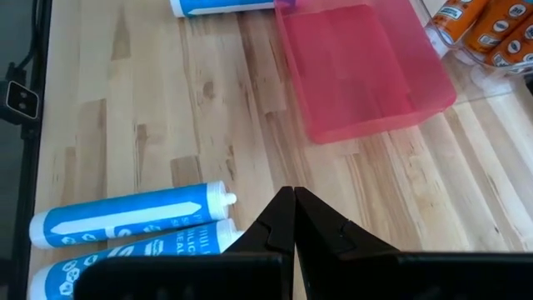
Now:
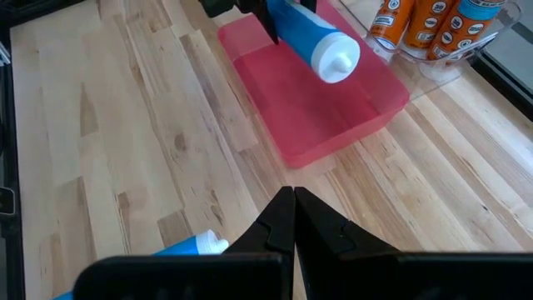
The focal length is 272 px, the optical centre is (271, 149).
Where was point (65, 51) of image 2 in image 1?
out of view
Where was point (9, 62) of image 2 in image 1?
out of view
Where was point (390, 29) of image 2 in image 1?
[454, 23]
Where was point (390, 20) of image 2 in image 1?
[457, 13]
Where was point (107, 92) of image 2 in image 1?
[146, 21]
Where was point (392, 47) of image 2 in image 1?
[451, 42]
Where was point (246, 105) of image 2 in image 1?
[283, 68]
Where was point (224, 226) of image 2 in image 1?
[235, 181]
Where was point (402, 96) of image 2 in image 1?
[447, 97]
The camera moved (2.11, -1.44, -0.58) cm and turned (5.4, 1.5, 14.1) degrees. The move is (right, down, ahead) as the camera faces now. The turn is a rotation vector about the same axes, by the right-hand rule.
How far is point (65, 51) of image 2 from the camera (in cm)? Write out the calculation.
Same point in image 1: out of view, so can't triangulate
Estimated depth ≈ 53.1 cm
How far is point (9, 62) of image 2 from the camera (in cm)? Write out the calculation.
Same point in image 1: out of view, so can't triangulate
Estimated depth ≈ 52.9 cm
